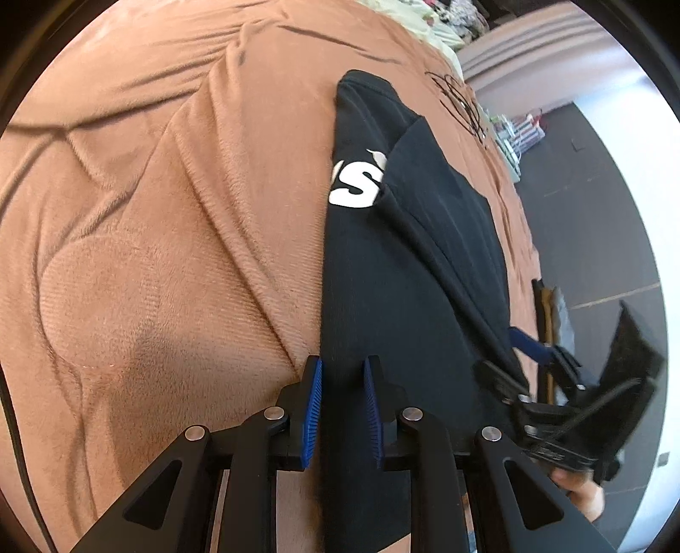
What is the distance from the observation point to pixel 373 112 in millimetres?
158

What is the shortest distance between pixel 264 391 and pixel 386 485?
7.6 centimetres

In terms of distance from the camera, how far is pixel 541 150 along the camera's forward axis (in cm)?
110.4

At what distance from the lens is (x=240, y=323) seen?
0.303 ft

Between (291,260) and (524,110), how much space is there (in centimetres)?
183.2

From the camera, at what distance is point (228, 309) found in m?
0.090

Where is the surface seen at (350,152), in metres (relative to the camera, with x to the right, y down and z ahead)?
(0.005, -0.082, 0.135)

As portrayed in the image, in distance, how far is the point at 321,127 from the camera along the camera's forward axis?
14.2 cm

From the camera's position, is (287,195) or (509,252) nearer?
(287,195)

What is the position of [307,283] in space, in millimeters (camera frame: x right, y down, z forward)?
(-15, -5, 113)

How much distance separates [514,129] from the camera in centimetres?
106.2

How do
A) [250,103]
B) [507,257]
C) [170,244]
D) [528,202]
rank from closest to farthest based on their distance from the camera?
1. [170,244]
2. [250,103]
3. [507,257]
4. [528,202]

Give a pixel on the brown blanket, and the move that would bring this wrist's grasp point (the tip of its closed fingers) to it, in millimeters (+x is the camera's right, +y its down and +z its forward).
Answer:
[170, 255], offset (-61, -49, -52)

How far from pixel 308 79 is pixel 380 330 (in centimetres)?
19.1

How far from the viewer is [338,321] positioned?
0.115 m

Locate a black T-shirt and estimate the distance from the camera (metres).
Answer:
[404, 297], 0.137 metres

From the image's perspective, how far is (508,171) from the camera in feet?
2.087

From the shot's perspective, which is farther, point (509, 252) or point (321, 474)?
point (509, 252)

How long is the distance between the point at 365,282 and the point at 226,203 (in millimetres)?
73
